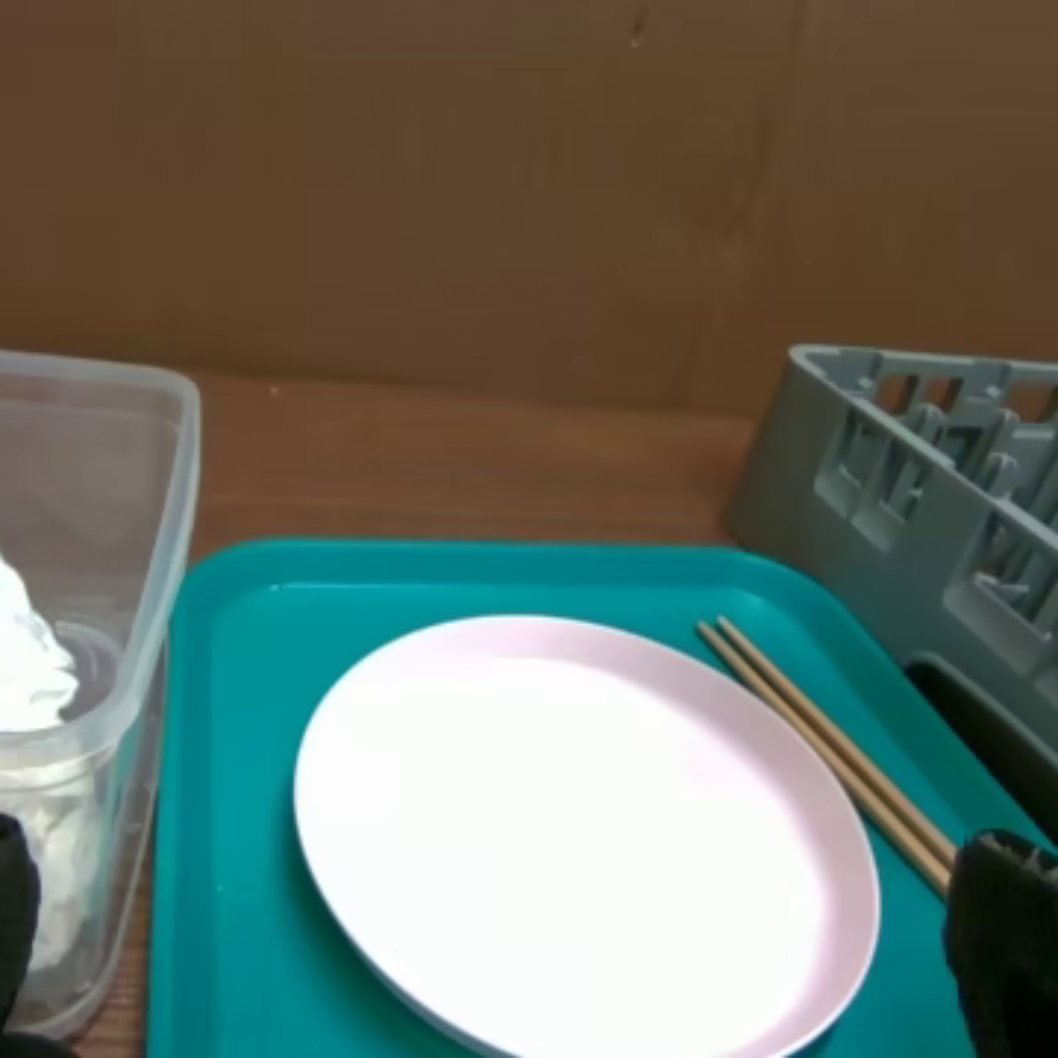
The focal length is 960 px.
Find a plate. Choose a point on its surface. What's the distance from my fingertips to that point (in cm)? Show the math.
Where the fingertips would meet: at (486, 870), depth ≈ 9.5 cm
Plate: at (583, 836), depth ≈ 31.5 cm
Ahead = object depth - fingertip depth = 31.5 - 9.5 = 22.0 cm
Right of the fingertips ≈ 3.0 cm
Down from the fingertips ≈ 6.6 cm
Distance = √(ahead² + right² + down²) = √(22.0² + 3.0² + 6.6²) = 23.2 cm
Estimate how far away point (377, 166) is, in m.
0.547
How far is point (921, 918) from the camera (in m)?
0.314
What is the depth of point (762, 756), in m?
0.349
